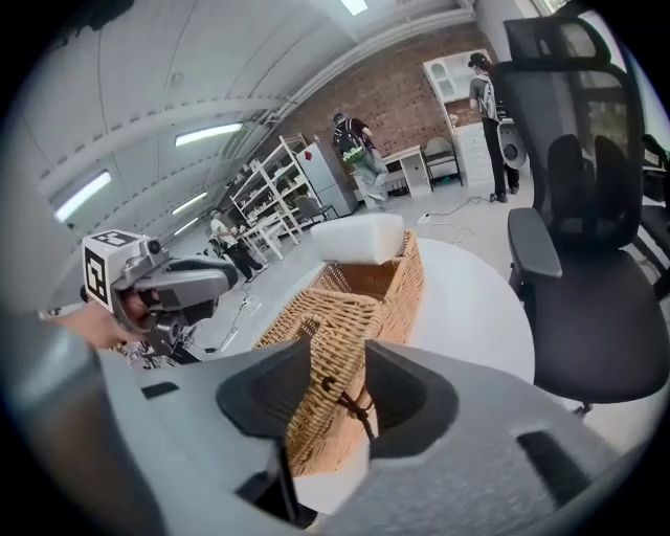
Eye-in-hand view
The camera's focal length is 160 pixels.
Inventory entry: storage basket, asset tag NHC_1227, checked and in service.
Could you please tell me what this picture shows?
A gripper is holding the edge of a wicker basket on a round white table, with a few people in the room behind it.

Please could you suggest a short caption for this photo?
Gripper at a wicker basket

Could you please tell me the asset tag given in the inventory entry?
The asset tag is NHC_1227.

The spot at pixel x=349, y=170 — depth? I need it in cm.
312 cm

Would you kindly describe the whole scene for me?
A wide-angle view shows a wicker basket with a white block on it, standing on a round white table in front of a gripper. A black office chair is on the right, and another gripper device with a black-and-white marker cube is on the left. Several people, shelves, desks and a brick wall can be seen in the background.

